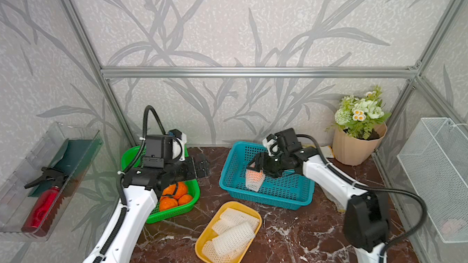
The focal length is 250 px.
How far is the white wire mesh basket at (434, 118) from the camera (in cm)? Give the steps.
Edges: (420, 118), (449, 118)
True size ≈ 9.5 cm
Size in pixels = 449 − 420 = 29 px
Distance = focal length × true size / size in pixels = 250 × 9.5 / 29 = 81.9 cm
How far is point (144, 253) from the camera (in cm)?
89.7
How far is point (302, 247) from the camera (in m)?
0.912
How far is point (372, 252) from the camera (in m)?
0.585
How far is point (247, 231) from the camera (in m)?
0.840
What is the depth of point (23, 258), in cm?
66.0
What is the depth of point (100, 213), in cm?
100.4
